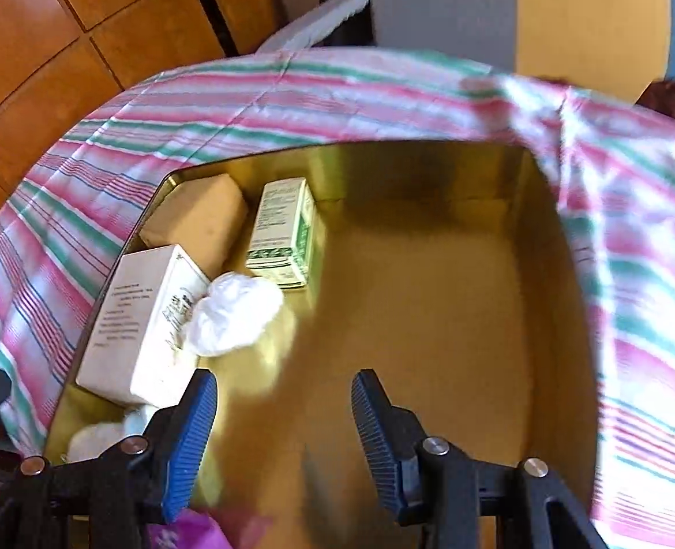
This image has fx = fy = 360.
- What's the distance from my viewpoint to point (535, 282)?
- 19.5 cm
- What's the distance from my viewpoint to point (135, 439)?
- 7.0 cm
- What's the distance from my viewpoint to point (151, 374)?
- 15.8 cm
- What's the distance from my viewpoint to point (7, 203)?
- 46.6 cm
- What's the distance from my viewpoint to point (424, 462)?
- 7.4 cm
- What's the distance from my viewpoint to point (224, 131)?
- 36.4 cm
